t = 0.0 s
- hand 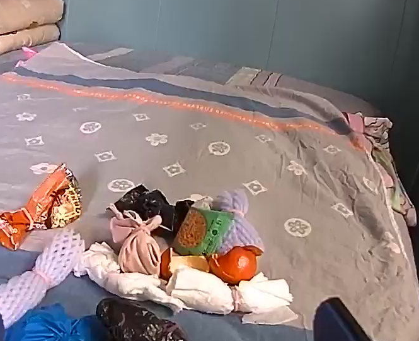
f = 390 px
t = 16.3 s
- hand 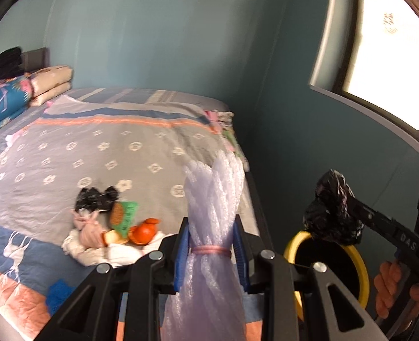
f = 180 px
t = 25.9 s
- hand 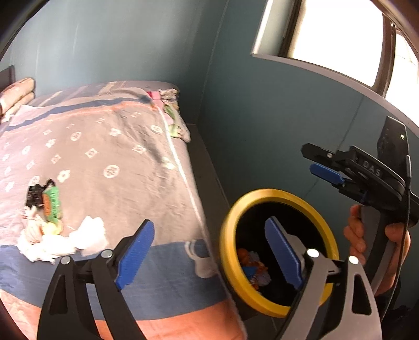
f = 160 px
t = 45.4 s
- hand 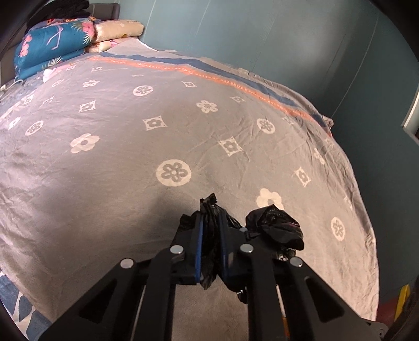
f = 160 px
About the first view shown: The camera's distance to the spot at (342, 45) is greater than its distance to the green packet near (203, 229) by 48.4 inches.
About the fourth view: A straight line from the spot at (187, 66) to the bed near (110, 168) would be 19.2 inches long.
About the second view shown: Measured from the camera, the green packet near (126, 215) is 12.7 inches away.
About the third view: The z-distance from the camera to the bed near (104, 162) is 15.1 inches.
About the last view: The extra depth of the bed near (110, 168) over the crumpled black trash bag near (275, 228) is 1.9 inches.
